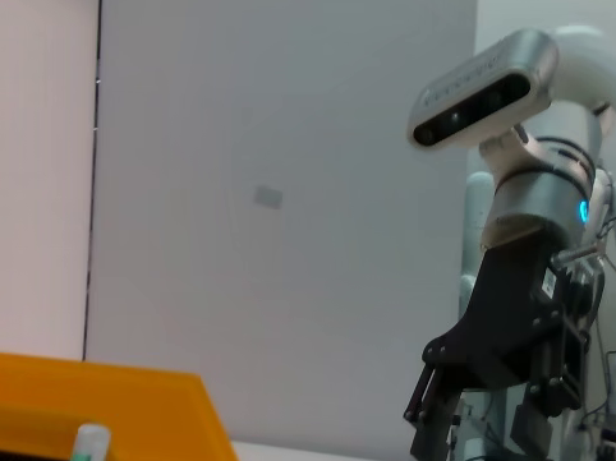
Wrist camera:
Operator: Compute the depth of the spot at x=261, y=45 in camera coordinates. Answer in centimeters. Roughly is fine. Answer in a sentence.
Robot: I'd say 82 cm.
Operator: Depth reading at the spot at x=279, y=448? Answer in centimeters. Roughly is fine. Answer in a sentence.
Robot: It's 80 cm away.
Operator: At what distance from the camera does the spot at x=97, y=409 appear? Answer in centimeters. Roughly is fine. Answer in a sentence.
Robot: I'd estimate 55 cm.
